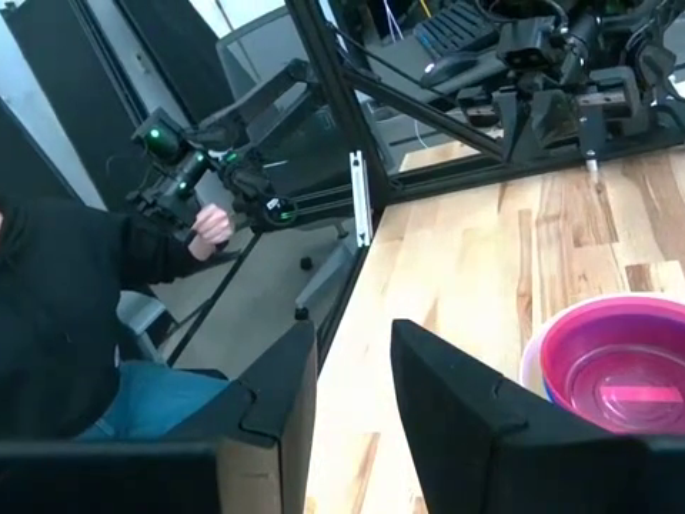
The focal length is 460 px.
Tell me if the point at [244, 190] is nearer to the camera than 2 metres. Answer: yes
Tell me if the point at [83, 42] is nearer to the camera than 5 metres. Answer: yes
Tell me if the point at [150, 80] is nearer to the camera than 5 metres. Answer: yes
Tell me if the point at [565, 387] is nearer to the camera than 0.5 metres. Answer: yes
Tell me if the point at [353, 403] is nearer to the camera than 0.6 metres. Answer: yes
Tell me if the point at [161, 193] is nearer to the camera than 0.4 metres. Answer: no
